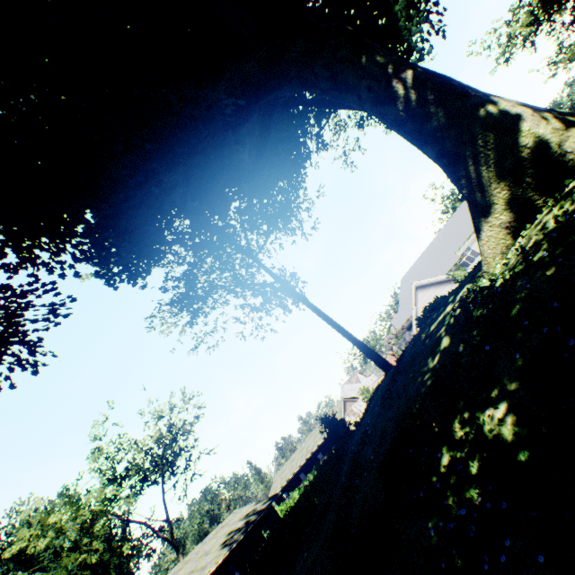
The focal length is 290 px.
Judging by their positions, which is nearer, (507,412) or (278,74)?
(507,412)

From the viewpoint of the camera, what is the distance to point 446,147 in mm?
7625

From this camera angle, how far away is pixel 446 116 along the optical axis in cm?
740

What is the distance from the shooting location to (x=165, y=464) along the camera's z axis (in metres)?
37.3

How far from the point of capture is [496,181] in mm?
7082

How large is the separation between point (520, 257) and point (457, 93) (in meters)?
4.50

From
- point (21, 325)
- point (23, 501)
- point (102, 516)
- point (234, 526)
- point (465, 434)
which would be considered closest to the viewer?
point (465, 434)

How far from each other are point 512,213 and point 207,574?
91.3 ft

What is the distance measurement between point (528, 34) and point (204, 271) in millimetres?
35986

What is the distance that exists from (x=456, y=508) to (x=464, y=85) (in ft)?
31.3

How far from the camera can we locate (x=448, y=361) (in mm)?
6938

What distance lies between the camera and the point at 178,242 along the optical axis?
15523mm

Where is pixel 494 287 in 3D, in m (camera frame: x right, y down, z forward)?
(4.78, 0.01, 6.64)

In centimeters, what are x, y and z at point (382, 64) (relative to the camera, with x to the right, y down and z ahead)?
(275, -648, 834)

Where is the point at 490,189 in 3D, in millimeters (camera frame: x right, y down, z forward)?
(5068, -2461, 7191)

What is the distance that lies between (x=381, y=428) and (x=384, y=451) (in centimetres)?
126

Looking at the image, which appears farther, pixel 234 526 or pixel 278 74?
pixel 234 526

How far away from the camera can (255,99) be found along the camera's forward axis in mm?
11109

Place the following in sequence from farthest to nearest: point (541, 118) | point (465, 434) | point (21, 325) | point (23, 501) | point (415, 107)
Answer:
point (23, 501)
point (21, 325)
point (415, 107)
point (541, 118)
point (465, 434)

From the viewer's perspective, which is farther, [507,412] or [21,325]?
[21,325]

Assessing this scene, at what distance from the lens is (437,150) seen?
25.7ft

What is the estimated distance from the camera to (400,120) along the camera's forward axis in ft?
27.0

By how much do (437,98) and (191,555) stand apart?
35647 millimetres
